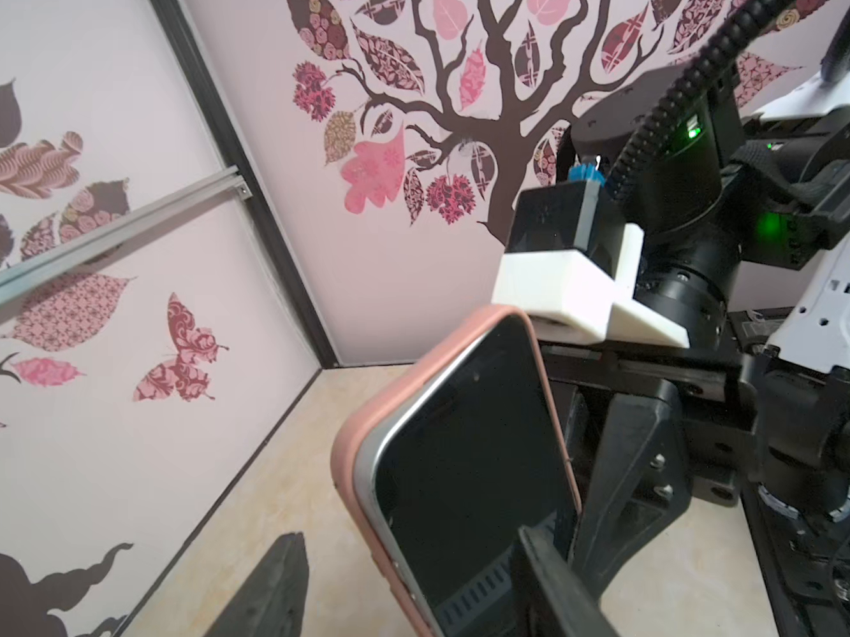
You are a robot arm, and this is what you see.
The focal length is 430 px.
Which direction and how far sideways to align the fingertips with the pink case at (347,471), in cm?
1.2 cm to the left to line up with the pink case at (347,471).
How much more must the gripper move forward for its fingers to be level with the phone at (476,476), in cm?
Roughly 2.7 cm ahead of the tips.
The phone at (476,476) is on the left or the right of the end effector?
The phone at (476,476)? right.
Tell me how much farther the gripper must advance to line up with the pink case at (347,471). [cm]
1.2 cm ahead.
